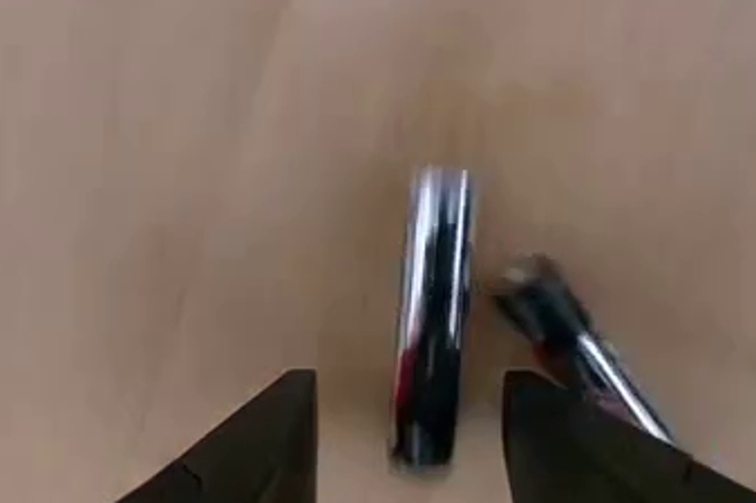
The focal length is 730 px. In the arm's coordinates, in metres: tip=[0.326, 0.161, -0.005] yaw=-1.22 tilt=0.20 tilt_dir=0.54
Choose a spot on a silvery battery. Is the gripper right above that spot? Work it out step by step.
Silvery battery: at (430, 320)
Where the gripper would land: (426, 402)
Gap right in the picture: about 0.000 m
Gap up in the picture: about 0.014 m
Picture right, in the arm's axes = (cos(yaw), sin(yaw)) = (cos(-1.22), sin(-1.22)) = (0.344, -0.939)
Picture up, in the arm's axes = (-sin(yaw), cos(yaw)) = (0.939, 0.344)
Move = gap right * picture right + gap up * picture up = 0.000 * (0.344, -0.939) + 0.014 * (0.939, 0.344) = (0.013, 0.005) m
Goal = tip + move = (0.326, 0.161) + (0.013, 0.005) = (0.339, 0.166) m
Distance to move = sqrt(0.013^2 + 0.005^2) = 0.014 m
Lined up (within 0.02 m)? 0.014 < 0.02, so yes
